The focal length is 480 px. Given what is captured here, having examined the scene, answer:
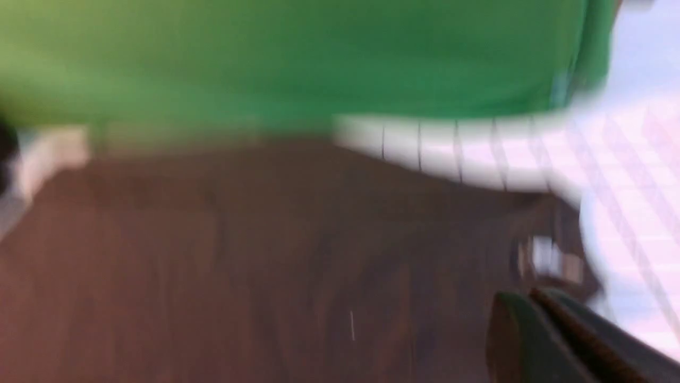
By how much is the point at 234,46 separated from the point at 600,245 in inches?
19.46

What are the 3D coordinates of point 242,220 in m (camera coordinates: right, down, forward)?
(-0.122, 0.023, 0.549)

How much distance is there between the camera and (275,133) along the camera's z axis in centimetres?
68.1

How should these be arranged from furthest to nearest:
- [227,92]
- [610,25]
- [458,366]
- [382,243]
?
1. [227,92]
2. [610,25]
3. [382,243]
4. [458,366]

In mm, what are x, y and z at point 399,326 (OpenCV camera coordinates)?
(44, 111, 424)

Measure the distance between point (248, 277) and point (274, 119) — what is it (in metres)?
0.30

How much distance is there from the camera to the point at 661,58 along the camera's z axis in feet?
2.40

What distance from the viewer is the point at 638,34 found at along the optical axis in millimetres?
801

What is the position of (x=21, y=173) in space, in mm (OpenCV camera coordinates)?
(-469, -38, 691)

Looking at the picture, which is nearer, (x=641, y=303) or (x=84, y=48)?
(x=641, y=303)

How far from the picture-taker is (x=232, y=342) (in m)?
0.43

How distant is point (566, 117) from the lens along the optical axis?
646 millimetres

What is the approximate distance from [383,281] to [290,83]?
0.33 metres

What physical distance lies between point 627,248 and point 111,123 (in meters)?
0.71

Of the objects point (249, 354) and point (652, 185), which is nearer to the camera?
point (249, 354)

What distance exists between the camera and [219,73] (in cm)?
66.5

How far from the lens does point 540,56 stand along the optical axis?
1.999ft

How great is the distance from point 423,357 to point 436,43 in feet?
1.28

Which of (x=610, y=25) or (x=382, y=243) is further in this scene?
(x=610, y=25)

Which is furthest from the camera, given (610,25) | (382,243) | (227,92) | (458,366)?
(227,92)

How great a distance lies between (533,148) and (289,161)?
30.9cm

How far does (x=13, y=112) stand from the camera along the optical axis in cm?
74.5

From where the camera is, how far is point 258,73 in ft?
2.16
